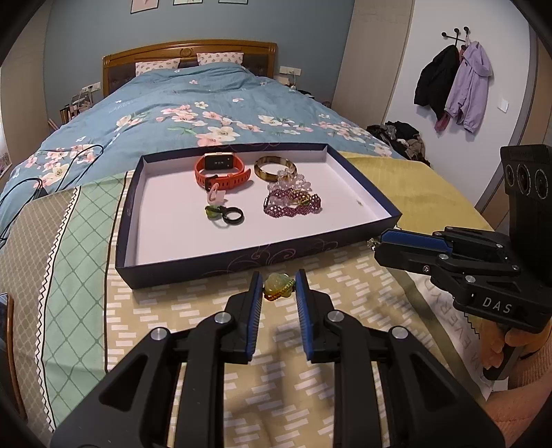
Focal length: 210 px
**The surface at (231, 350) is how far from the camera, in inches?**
approximately 2.6 inches

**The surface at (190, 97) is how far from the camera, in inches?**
approximately 30.7 inches

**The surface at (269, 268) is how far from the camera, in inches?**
approximately 7.3 inches

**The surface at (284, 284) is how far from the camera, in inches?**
approximately 4.8 inches

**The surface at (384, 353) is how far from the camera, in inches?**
approximately 2.5 inches

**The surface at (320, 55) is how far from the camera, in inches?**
approximately 73.6 inches

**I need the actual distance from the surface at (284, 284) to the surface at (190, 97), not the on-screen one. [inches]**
approximately 38.5 inches

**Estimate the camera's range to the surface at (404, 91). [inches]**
approximately 54.4 inches

